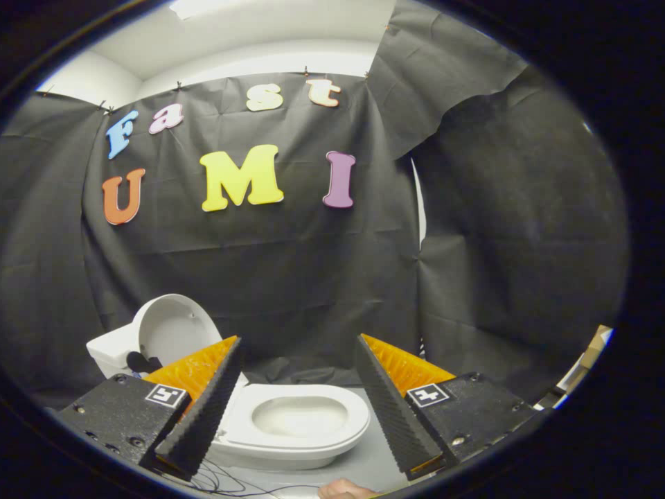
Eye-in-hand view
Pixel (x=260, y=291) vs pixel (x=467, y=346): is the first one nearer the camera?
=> Nope.
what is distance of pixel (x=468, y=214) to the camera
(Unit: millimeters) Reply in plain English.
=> Looking through the camera, pixel (x=468, y=214) is about 703 mm away.
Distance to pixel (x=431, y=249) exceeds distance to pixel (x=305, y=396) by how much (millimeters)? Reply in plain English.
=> The difference in camera distance, pixel (x=431, y=249) minus pixel (x=305, y=396), is 443 mm.
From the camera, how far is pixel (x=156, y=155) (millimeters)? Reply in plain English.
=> Pixel (x=156, y=155) lies at roughly 782 mm from the camera.
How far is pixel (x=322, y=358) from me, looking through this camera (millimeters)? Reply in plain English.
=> The range from the camera to pixel (x=322, y=358) is 1143 mm.
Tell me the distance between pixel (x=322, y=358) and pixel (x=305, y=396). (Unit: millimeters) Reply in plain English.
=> A straight line from pixel (x=322, y=358) to pixel (x=305, y=396) would be 681 mm long.
